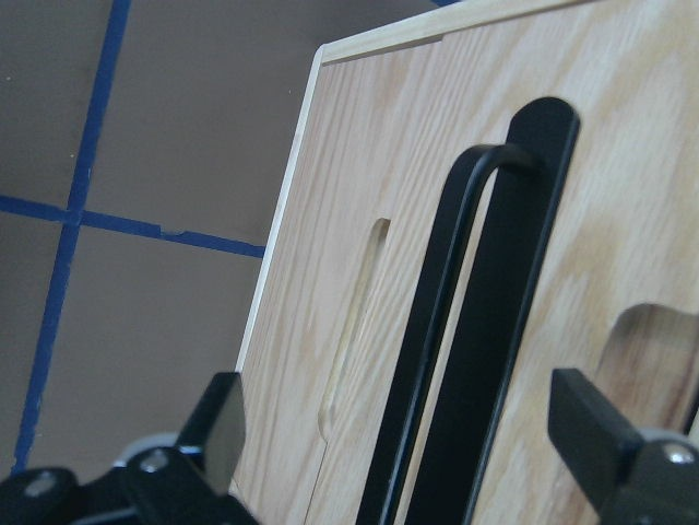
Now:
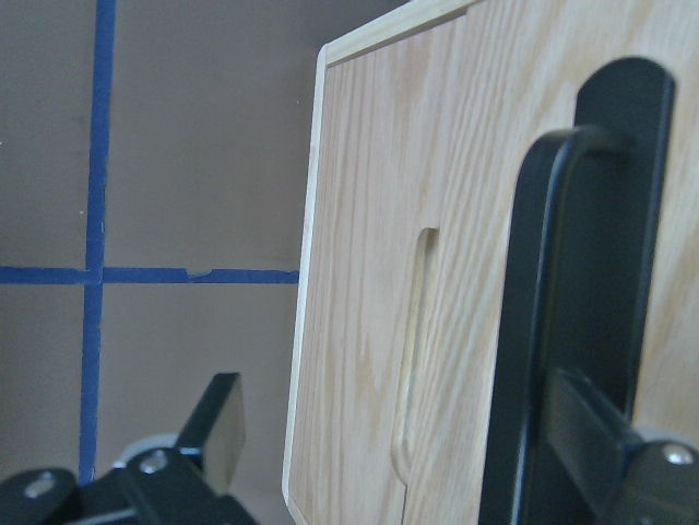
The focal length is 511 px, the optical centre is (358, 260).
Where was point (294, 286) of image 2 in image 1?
[258, 259]
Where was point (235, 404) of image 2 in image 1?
on the gripper
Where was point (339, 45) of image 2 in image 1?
[335, 47]
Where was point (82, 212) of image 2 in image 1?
[73, 156]
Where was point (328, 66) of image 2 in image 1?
[322, 64]
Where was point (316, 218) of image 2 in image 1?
[289, 200]
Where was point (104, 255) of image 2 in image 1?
[86, 199]
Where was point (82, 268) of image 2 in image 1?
[63, 207]
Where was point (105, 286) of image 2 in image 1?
[82, 228]
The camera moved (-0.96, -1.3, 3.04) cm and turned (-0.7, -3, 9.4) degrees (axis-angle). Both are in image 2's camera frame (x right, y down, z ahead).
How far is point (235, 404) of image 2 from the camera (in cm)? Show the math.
In image 1: it moves with the camera, so can't triangulate
Depth ≈ 13.3 cm
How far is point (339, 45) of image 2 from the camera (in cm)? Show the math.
In image 1: (335, 47)
Lens distortion: small
Corrected for the turn = (335, 47) rotated by (0.7, 3, -9.4) degrees = (327, 45)
Shift in x = 327 - 339 = -12 px
Pixels from centre = 327 - 358 = -31 px
Depth = (focal length · move right - pixels from centre · move ahead) / shift = (511 · (-0.96) - (-31) · 3.04) / (-12) = (-490.56 - (-94.24)) / (-12) = -396.32 / (-12) = 33.0 cm
